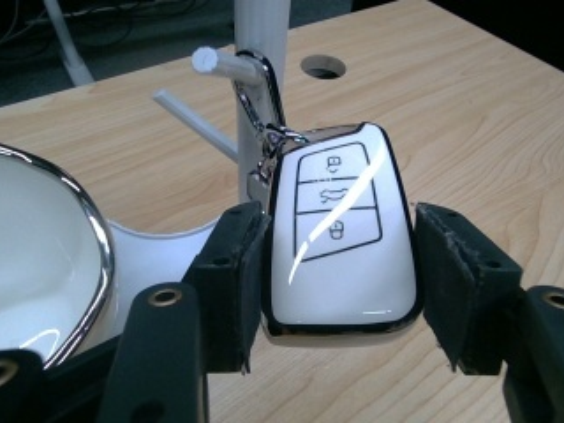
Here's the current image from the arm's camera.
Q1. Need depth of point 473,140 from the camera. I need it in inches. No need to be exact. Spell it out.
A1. Fourteen inches.

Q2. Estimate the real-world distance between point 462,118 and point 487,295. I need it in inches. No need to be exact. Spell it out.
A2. Fourteen inches.

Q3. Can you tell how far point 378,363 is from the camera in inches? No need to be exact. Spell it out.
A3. Eight inches.

